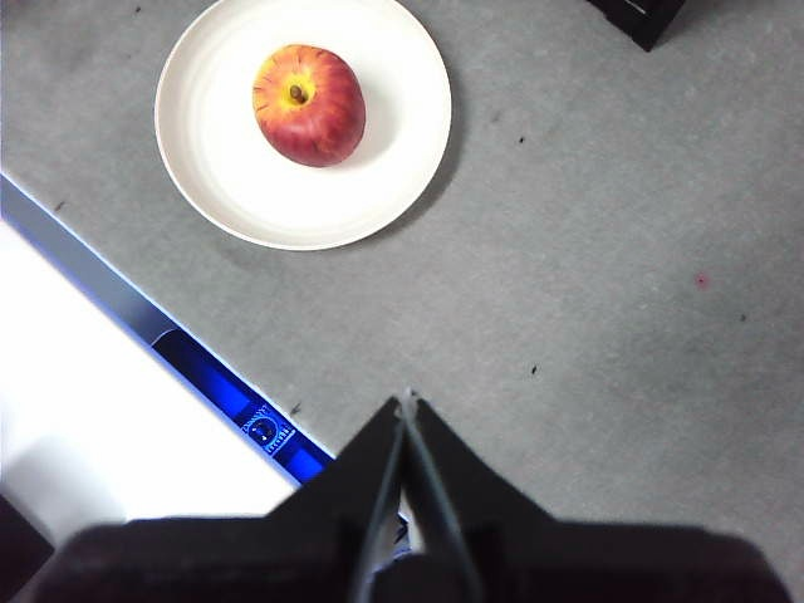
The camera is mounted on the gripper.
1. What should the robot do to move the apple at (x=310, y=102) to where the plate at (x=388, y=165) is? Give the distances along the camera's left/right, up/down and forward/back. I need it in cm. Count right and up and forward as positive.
4, -2, 5
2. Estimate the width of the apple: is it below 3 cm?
no
